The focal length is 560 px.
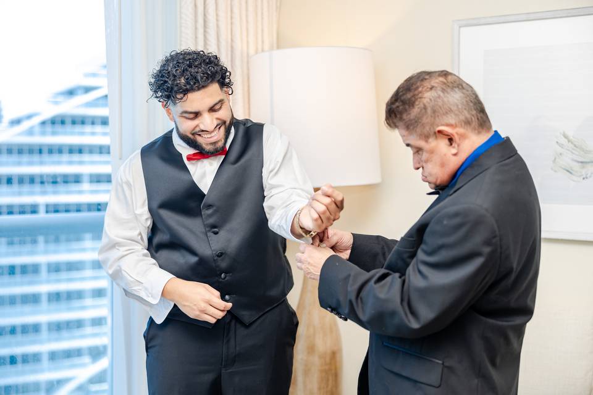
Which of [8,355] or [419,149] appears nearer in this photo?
[419,149]

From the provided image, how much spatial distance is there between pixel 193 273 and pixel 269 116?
2.58ft

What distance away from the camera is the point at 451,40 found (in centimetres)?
246

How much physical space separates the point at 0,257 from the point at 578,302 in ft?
7.56

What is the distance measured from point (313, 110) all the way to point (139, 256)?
0.88 meters

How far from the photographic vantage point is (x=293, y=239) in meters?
1.71

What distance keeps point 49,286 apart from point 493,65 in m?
2.03

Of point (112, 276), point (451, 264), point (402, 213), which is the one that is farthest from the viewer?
point (402, 213)

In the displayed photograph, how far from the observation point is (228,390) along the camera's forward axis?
1848 mm

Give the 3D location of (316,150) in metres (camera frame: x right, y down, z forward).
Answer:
(0.08, -0.19, 2.23)

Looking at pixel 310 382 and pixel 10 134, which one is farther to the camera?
pixel 310 382

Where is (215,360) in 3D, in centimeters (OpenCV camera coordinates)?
(-27, 53, 183)

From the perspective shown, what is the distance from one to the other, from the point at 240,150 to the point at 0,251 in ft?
3.26

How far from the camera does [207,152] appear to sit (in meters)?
1.82

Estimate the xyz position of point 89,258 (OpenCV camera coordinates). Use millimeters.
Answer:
(-847, 252, 2293)

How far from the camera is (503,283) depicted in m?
1.25

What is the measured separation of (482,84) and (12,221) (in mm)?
1967

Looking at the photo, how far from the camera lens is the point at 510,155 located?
129 cm

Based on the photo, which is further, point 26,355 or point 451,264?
point 26,355

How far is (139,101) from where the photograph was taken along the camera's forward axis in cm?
227

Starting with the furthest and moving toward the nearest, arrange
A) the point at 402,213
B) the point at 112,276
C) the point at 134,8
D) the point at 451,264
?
the point at 402,213 > the point at 134,8 > the point at 112,276 > the point at 451,264

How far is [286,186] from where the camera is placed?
5.95 feet

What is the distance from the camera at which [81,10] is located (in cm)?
219
